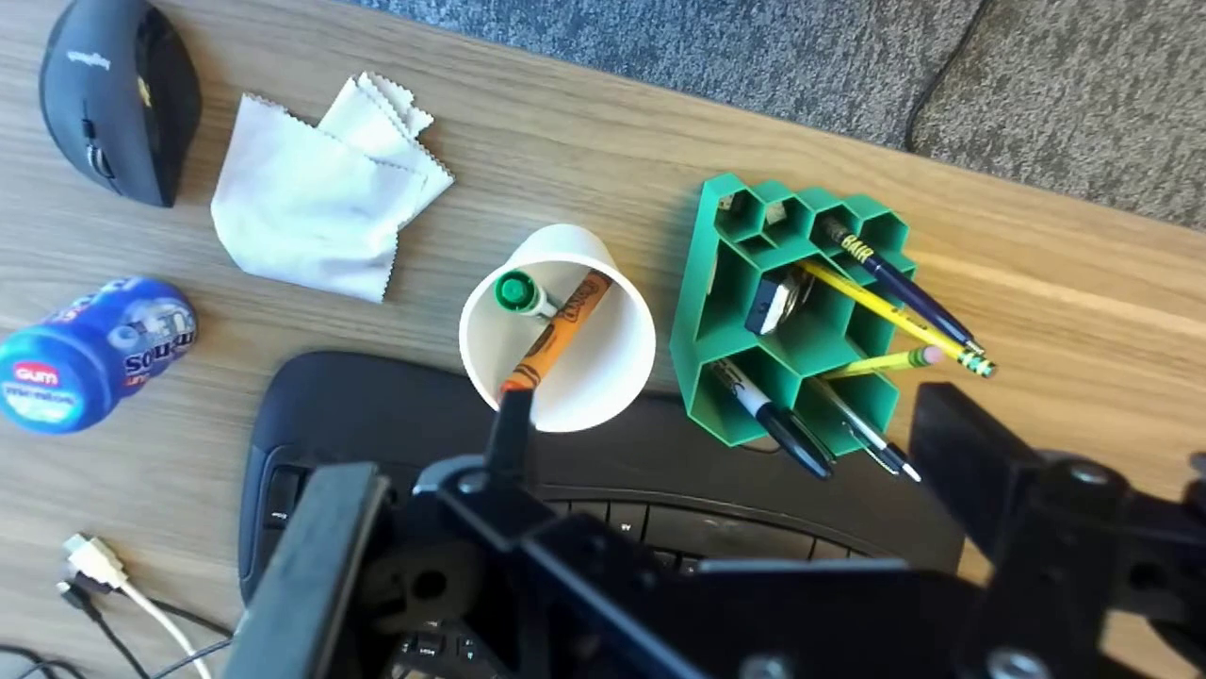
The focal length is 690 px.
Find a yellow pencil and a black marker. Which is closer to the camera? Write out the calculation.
Yellow pencil: pixel (973, 361), depth ≈ 30.3 cm
Black marker: pixel (776, 418), depth ≈ 35.2 cm
Depths: 30.3 < 35.2
Closer to the camera: yellow pencil
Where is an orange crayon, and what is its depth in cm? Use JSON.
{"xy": [559, 333], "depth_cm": 35.4}
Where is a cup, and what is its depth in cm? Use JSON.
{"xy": [596, 378], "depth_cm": 35.9}
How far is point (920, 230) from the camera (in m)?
0.409
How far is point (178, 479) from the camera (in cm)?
46.9
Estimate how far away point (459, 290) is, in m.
0.421
